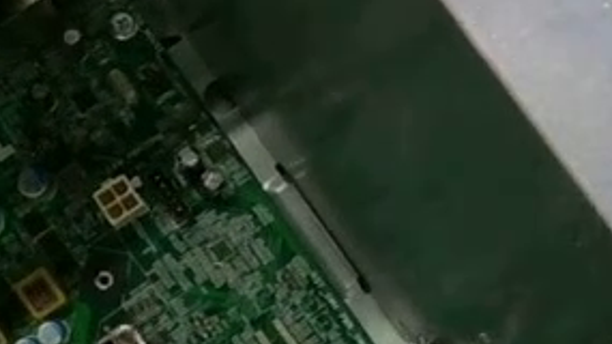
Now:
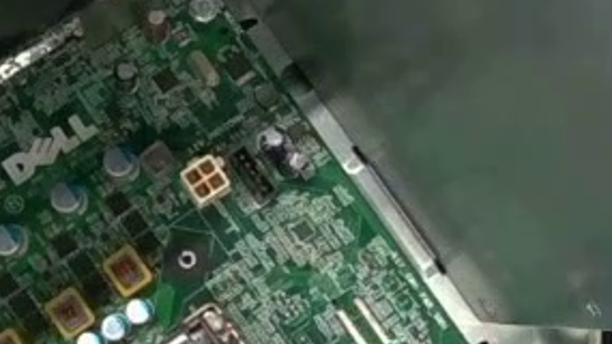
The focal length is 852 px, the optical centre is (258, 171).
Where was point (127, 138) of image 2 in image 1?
[44, 158]
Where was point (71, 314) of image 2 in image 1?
out of view
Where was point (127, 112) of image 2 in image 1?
[46, 132]
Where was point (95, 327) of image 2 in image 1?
out of view
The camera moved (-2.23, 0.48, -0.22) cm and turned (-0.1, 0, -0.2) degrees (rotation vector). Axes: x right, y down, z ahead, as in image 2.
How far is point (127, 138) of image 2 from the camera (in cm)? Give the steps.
Same point in image 1: (44, 158)
Lens distortion: small
Corrected for the turn = (44, 158) rotated by (0.1, 0, 0.2) degrees = (44, 156)
Parallax in x = 44 − 127 = -83 px
Pixels from centre = 44 − 258 = -214 px
Depth = (focal length × move right − pixels from centre × move ahead) ÷ parallax = (852 × (-2.23) − (-214) × (-0.22)) ÷ (-83) = (-1899.96 − 47.08) ÷ (-83) = -1947.04 ÷ (-83) = 23.5 cm
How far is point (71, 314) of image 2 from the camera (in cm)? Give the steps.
Same point in image 1: out of view, so can't triangulate
Depth ≈ 22.0 cm
